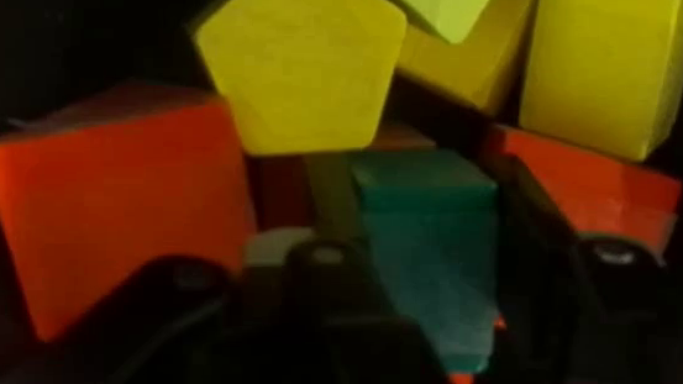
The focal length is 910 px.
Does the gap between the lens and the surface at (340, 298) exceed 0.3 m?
No
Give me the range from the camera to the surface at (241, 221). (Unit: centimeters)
16.6 cm
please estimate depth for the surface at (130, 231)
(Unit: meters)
0.162 m
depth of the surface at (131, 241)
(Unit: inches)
6.4 in
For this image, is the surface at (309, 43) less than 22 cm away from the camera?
Yes
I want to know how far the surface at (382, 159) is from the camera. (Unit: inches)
6.7 in
